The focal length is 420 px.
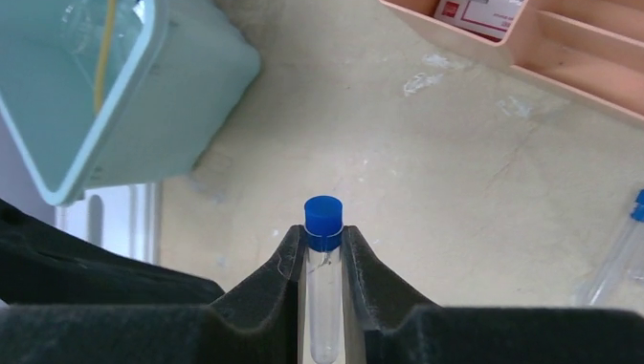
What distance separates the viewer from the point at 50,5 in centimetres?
48.5

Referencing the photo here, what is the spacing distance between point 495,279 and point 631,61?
0.165 meters

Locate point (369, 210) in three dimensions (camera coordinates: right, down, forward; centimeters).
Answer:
(4.1, 2.5, 35.7)

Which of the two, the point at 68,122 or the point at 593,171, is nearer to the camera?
the point at 593,171

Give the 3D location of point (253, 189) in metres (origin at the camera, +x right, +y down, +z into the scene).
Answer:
(-0.070, 0.008, 0.427)

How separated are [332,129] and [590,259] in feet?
0.731

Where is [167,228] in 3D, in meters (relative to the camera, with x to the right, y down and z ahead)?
(-0.185, 0.056, 0.499)

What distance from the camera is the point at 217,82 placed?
1.242 feet

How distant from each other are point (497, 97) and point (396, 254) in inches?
5.71

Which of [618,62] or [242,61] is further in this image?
[242,61]

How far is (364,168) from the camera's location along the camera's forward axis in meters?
0.359

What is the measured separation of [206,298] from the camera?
146 mm

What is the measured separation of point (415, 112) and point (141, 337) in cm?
32.2

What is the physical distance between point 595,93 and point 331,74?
0.675ft

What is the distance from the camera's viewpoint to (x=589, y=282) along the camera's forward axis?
0.271m

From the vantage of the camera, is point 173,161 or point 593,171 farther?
point 173,161

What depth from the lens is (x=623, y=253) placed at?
0.261 meters

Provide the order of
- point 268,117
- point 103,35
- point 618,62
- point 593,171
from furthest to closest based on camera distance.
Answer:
point 103,35, point 268,117, point 593,171, point 618,62

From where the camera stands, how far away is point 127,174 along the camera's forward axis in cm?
38.3

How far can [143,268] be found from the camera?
145 mm

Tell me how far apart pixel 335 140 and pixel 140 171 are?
18.6 cm

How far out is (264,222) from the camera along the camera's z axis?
41.9 centimetres

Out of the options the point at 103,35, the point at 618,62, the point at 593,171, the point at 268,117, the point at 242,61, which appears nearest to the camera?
the point at 618,62
